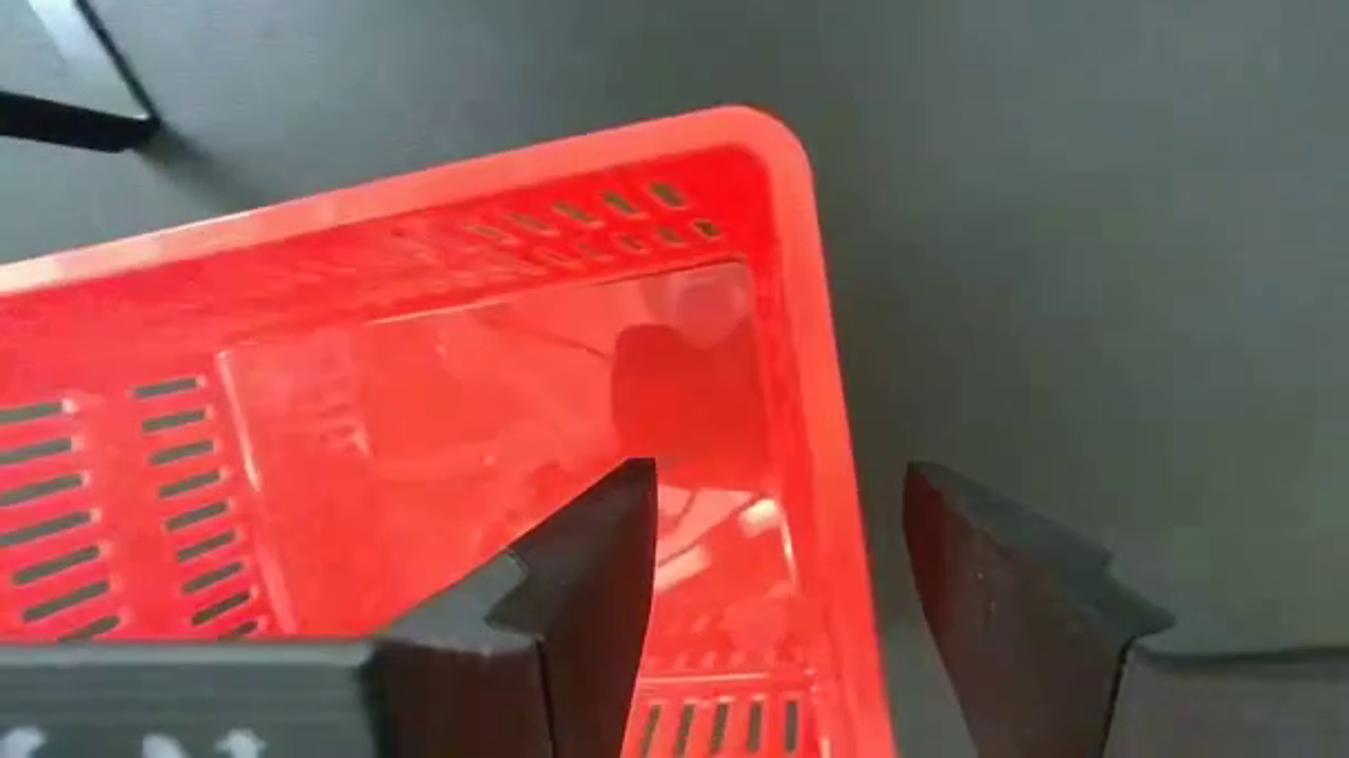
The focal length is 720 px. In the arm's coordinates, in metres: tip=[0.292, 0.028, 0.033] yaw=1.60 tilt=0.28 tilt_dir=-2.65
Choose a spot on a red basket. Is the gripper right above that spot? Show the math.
Red basket: pixel (327, 379)
Going straight down, the gripper lands at: (791, 442)
Error right in the picture ≈ -0.109 m
Error up in the picture ≈ 0.010 m
Picture right, in the arm's axes = (cos(yaw), sin(yaw)) = (cos(1.60), sin(1.60)) = (-0.029, 1.000)
Picture up, in the arm's axes = (-sin(yaw), cos(yaw)) = (-1.000, -0.029)
Move = error right × picture right + error up × picture up = -0.109 × (-0.029, 1.000) + 0.010 × (-1.000, -0.029) = (-0.007, -0.109) m
Goal = tip + move = (0.292, 0.028) + (-0.007, -0.109) = (0.285, -0.081) m
Distance to move = √((-0.007)² + (-0.109)²) = 0.109 m
Lined up (within 0.02 m)? 0.109 ≥ 0.02, so no
